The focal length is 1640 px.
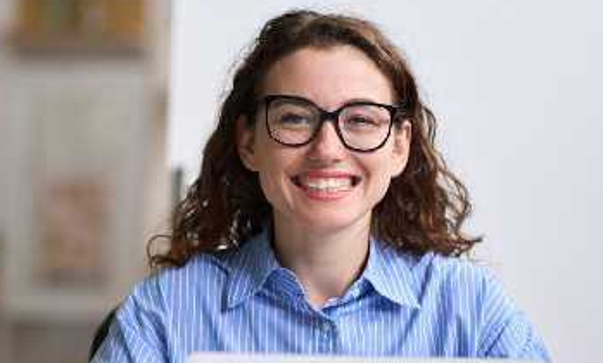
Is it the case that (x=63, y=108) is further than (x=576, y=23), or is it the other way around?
(x=63, y=108)

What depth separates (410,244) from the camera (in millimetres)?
2098

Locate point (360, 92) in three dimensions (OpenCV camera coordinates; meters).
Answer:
(0.07, -0.11, 1.94)

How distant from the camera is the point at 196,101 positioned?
294 centimetres

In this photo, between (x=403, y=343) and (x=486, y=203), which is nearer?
(x=403, y=343)

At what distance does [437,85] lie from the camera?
9.70ft

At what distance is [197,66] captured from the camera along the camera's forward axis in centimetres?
295

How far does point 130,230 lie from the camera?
698 cm

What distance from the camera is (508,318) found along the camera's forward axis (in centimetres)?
204

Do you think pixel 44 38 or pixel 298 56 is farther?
pixel 44 38

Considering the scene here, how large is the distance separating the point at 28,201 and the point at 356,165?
5258 mm

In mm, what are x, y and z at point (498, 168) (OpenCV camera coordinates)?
(351, -23, 2957)

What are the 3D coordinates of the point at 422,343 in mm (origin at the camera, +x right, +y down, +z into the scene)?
(147, 196, 2008)

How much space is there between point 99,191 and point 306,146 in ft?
16.9

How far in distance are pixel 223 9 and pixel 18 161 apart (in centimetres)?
425

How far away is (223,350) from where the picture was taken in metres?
1.98

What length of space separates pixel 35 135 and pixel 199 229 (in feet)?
16.5

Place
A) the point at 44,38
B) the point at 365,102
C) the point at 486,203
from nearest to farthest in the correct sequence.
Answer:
the point at 365,102 < the point at 486,203 < the point at 44,38

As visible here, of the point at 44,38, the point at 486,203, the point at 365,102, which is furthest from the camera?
the point at 44,38

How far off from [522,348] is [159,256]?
475 millimetres

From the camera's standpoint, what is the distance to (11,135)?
23.2ft

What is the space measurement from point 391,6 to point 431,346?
1075mm

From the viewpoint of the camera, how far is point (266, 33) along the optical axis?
207 centimetres
